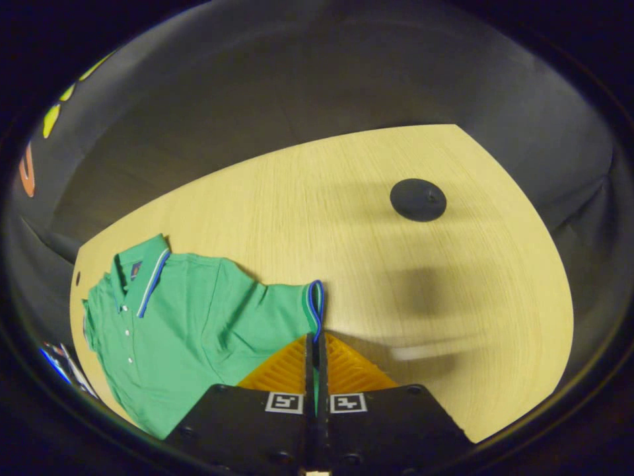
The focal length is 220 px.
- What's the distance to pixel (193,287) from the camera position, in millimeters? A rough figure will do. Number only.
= 188
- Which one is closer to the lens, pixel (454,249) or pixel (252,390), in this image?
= pixel (252,390)
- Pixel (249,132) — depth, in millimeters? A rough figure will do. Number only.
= 230
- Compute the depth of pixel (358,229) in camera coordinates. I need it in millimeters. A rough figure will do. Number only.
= 184
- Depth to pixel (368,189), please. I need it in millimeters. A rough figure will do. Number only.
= 204
